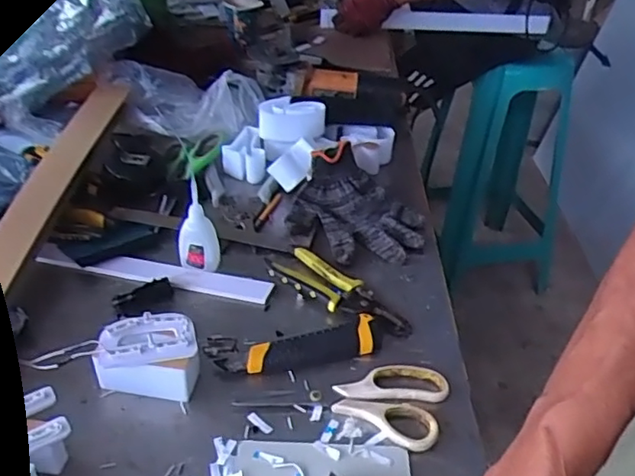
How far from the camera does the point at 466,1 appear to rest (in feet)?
4.348

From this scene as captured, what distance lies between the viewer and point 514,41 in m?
1.432

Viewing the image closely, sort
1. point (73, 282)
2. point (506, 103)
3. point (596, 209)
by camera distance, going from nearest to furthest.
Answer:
point (73, 282) < point (506, 103) < point (596, 209)

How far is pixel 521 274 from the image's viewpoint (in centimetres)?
186.5

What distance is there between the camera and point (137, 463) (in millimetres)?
482

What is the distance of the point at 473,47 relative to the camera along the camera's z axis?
142.5 cm

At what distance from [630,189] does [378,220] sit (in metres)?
1.533

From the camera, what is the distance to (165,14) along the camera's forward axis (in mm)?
1343

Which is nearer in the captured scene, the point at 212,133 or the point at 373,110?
the point at 212,133

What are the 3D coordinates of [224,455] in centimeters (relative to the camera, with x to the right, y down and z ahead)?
(-7.5, 17.7, 48.9)

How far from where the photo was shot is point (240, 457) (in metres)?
0.487

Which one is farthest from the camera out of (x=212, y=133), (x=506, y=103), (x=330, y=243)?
(x=506, y=103)

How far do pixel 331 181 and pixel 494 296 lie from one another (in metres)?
1.202

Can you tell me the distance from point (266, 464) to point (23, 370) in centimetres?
24.2

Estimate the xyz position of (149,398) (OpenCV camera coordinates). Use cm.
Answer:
(-15.0, 14.3, 53.5)

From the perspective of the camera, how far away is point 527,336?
1.701 meters

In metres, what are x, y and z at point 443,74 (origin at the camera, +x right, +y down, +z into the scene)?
(0.300, -0.391, 1.437)

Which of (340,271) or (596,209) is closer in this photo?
(340,271)

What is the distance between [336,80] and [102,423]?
699 mm

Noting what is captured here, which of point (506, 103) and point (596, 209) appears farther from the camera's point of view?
point (596, 209)

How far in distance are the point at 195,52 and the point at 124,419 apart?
79.7 centimetres

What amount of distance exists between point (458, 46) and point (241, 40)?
537 millimetres

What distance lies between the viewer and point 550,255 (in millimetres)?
1890
